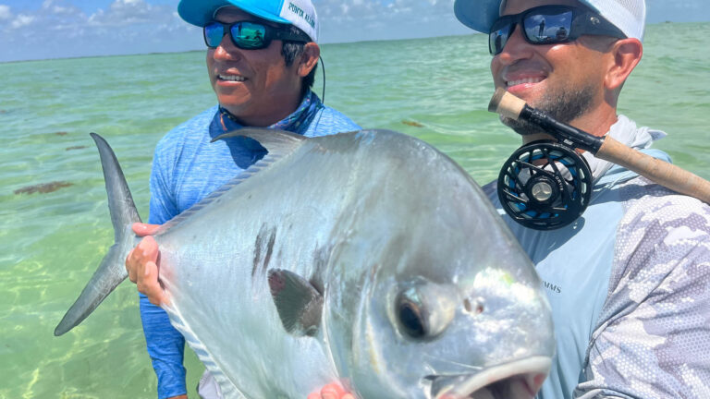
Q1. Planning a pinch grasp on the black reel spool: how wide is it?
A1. Around 10.2 centimetres across.

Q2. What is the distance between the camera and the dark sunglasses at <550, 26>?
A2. Looks like 81.6 centimetres.

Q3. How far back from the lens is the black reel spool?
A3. That's 73.9 centimetres.

